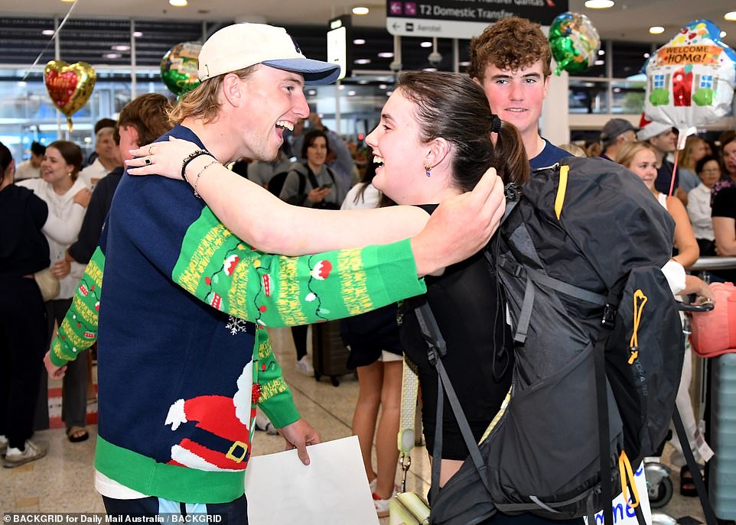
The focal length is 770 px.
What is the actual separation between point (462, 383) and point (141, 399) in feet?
2.08

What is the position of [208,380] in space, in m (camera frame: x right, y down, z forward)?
(-0.32, 0.23, 1.53)

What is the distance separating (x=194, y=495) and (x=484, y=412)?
1.99 feet

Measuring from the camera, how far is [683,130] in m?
4.45

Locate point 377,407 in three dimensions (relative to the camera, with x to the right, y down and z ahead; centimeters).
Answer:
(5, 73, 391)

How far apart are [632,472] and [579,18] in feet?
16.3

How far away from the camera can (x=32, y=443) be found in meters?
4.78

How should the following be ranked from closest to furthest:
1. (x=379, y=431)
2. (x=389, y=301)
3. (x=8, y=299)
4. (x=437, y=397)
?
(x=389, y=301) → (x=437, y=397) → (x=379, y=431) → (x=8, y=299)

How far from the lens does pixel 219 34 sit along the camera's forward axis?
168cm

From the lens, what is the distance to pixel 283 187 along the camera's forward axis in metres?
6.74

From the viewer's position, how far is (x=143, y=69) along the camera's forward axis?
13.2 meters

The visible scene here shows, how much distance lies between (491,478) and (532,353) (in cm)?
26

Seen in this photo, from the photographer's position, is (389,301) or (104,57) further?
(104,57)

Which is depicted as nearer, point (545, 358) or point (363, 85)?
point (545, 358)

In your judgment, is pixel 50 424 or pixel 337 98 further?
pixel 337 98

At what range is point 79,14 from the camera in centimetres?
1247

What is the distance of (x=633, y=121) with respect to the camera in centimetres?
1505

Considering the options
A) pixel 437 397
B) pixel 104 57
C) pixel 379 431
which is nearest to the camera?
pixel 437 397

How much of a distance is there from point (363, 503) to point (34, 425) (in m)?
3.82

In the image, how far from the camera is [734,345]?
3041 mm

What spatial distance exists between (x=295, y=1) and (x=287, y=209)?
10802 millimetres

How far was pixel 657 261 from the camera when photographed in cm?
145

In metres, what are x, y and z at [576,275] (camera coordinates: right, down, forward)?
(0.39, 0.02, 1.45)
